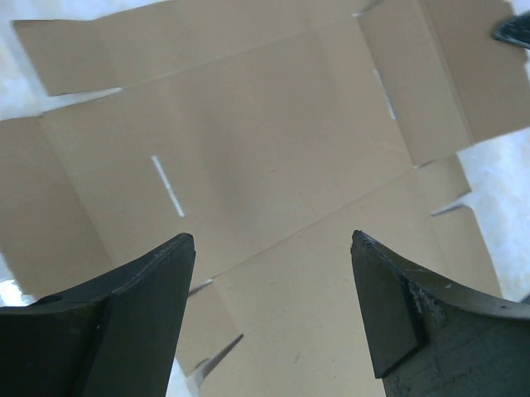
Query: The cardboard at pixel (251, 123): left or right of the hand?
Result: Left
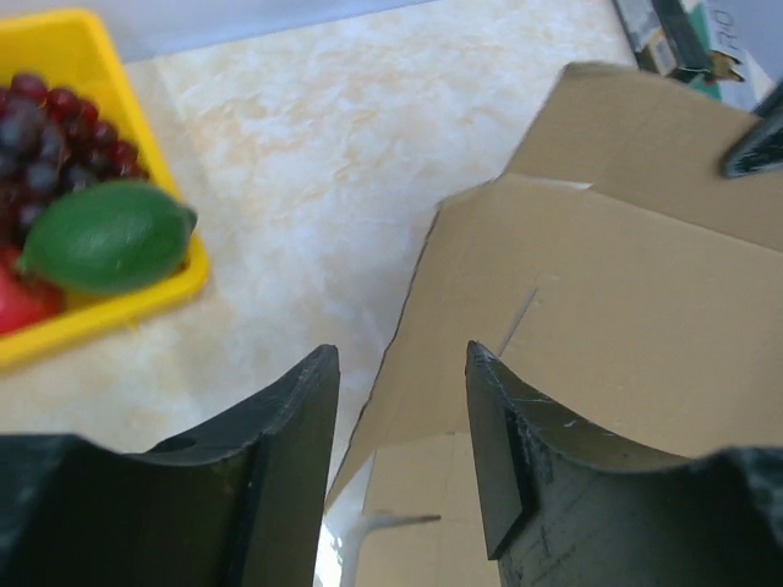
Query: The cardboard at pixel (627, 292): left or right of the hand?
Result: Right
